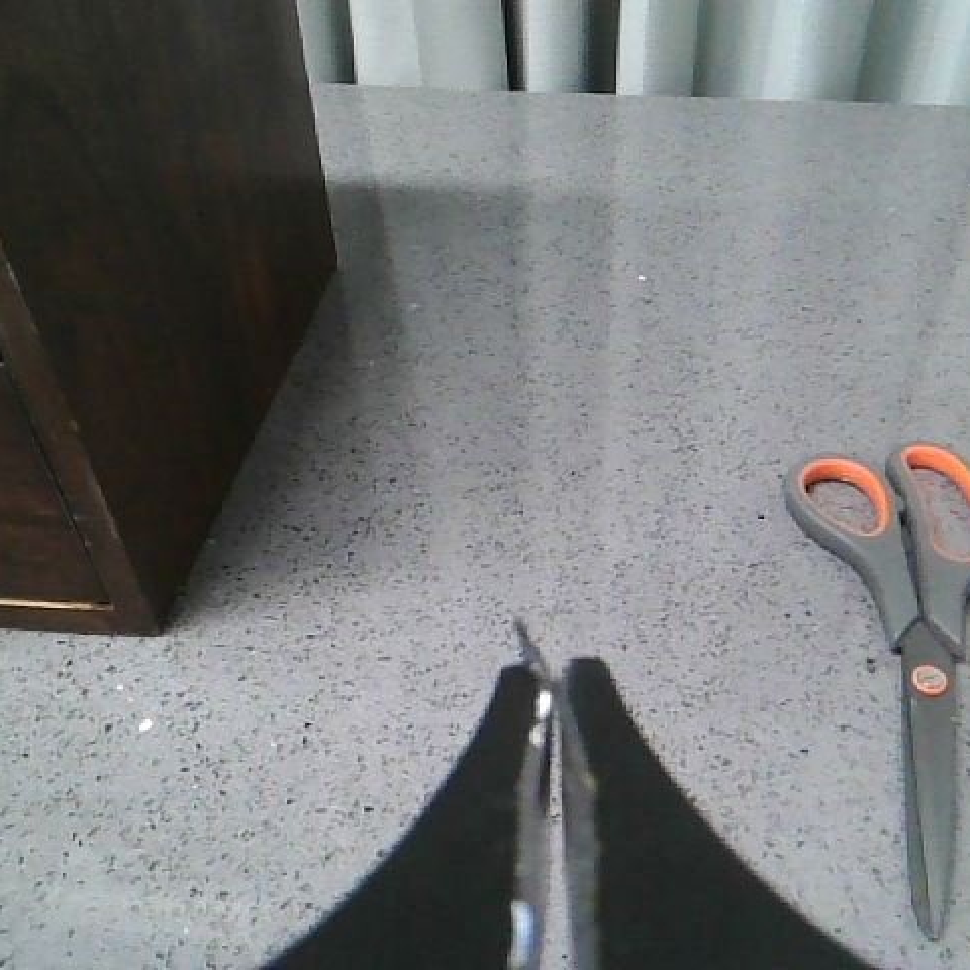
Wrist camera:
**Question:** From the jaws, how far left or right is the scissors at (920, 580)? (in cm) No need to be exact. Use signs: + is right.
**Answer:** 13

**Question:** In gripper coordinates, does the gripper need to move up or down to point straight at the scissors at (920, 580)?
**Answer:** down

